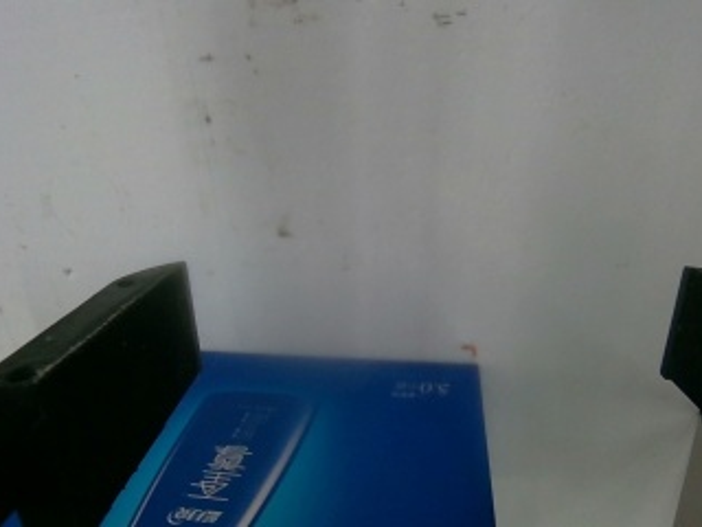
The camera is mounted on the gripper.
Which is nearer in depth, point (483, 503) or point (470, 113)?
point (483, 503)
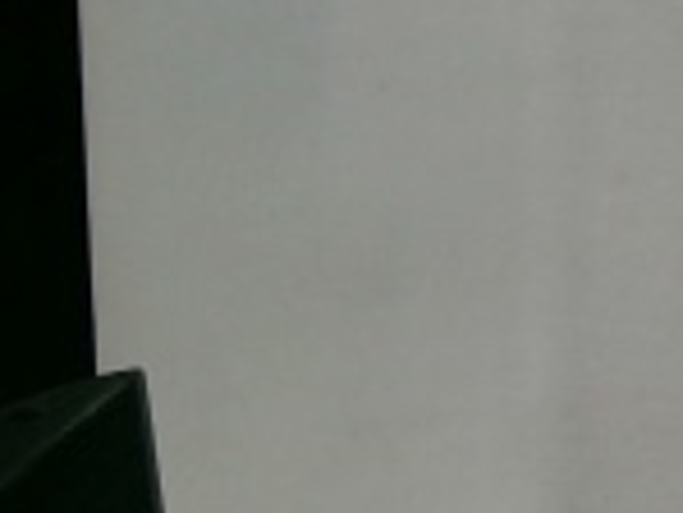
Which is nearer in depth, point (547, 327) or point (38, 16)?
point (547, 327)
